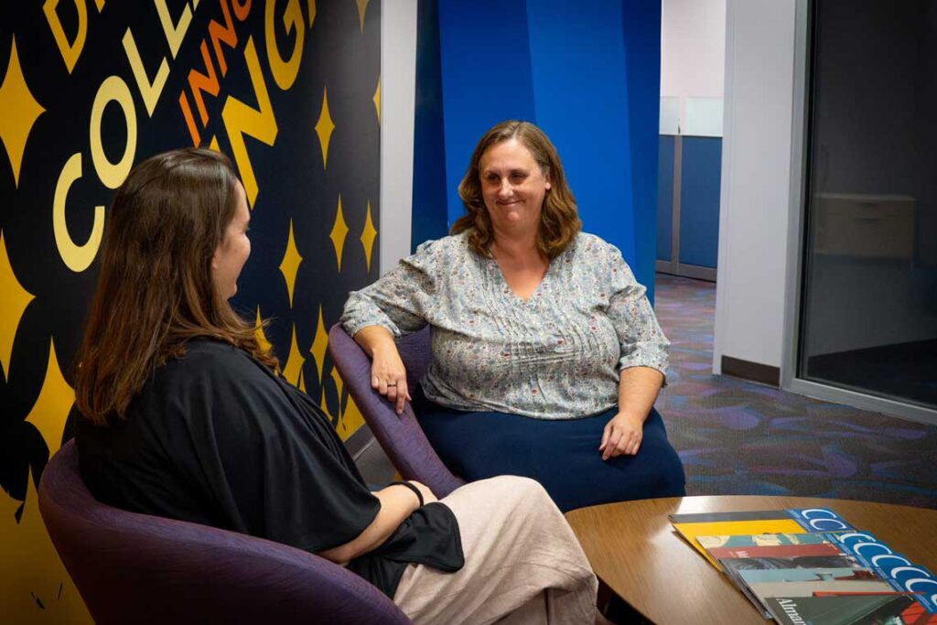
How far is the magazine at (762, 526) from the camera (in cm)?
201.6
